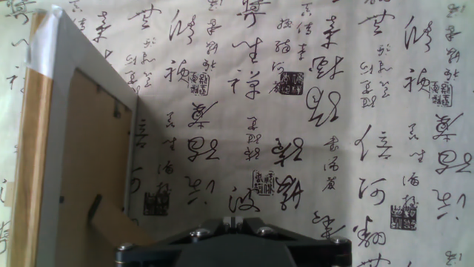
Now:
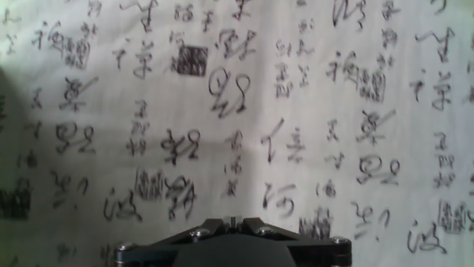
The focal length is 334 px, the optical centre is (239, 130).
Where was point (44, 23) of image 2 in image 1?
[173, 61]
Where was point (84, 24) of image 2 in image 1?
[205, 61]
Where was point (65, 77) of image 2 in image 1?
[192, 102]
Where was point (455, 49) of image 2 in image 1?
out of view
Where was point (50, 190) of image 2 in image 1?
[186, 191]
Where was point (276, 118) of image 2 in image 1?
[365, 124]
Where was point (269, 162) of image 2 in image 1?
[362, 160]
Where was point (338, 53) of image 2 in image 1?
[411, 70]
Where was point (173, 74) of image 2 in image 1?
[277, 95]
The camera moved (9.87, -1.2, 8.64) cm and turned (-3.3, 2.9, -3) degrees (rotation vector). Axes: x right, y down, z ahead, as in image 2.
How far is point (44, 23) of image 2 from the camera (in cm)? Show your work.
Match in image 1: (173, 61)
Lens distortion: small
With the camera's turn undone = (173, 61) rotated by (3.3, -2.9, 3) degrees = (159, 36)
Parallax in x = 159 - 44 = 115 px
Pixels from centre = 159 - 239 = -80 px
Depth = (focal length * move right - pixels from centre * move ahead) / parallax = (334 * 9.87 - (-80) * 8.64) / 115 = (3296.58 - (-691.2)) / 115 = 3987.78 / 115 = 34.7 cm
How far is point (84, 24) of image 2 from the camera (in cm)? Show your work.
Match in image 1: (205, 61)
Lens distortion: small
With the camera's turn undone = (205, 61) rotated by (3.3, -2.9, 3) degrees = (191, 38)
Parallax in x = 191 - 84 = 107 px
Pixels from centre = 191 - 239 = -48 px
Depth = (focal length * move right - pixels from centre * move ahead) / parallax = (334 * 9.87 - (-48) * 8.64) / 107 = (3296.58 - (-414.72)) / 107 = 3711.3 / 107 = 34.7 cm
